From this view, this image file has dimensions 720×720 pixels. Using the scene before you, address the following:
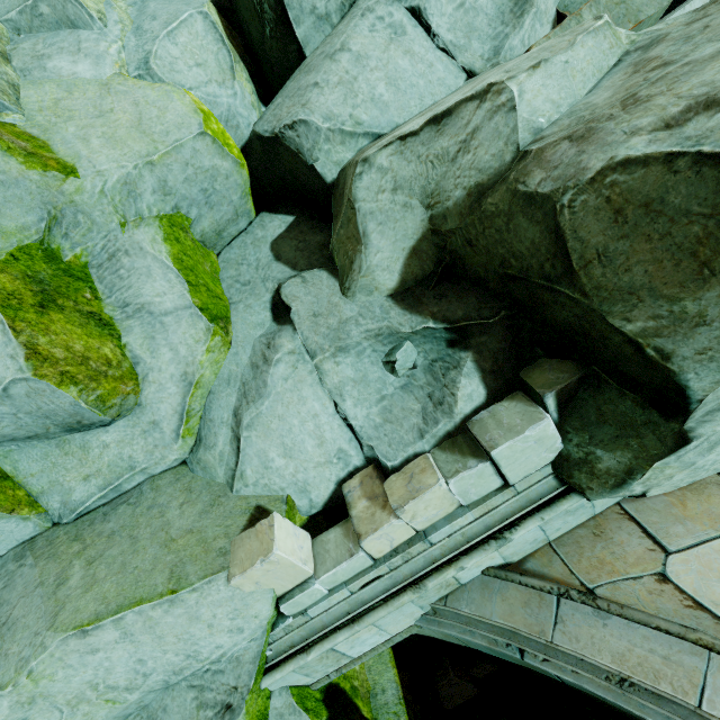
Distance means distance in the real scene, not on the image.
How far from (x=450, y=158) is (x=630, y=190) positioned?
1.21 meters

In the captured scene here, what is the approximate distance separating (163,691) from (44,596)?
1.26 metres

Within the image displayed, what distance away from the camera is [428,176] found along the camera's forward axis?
2684mm

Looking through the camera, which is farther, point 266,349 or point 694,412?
point 266,349

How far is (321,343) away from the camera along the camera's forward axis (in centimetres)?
323

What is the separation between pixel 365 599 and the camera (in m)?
2.93

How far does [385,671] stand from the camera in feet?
12.2

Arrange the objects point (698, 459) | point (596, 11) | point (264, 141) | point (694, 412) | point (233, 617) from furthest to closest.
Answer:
point (264, 141) > point (596, 11) > point (233, 617) > point (698, 459) > point (694, 412)

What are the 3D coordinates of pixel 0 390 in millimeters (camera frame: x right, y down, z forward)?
(-2728, 235, 2732)

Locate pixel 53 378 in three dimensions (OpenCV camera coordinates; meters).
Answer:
(-2.40, 0.15, 2.81)

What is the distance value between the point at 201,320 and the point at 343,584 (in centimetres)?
273

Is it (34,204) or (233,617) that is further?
(34,204)

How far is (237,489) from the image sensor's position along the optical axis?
335 cm

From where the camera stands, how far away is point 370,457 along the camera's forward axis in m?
3.23

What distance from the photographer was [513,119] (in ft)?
7.51

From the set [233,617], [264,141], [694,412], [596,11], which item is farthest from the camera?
[264,141]

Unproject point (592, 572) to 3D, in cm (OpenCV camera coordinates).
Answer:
(173, 158, 269)

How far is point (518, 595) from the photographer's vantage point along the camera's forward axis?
2.73 meters

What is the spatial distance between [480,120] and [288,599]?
3806 mm

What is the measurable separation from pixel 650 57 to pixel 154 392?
445 centimetres

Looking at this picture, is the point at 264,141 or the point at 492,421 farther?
the point at 264,141

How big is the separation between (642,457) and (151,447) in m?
4.05

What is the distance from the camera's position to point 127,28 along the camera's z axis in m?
3.98
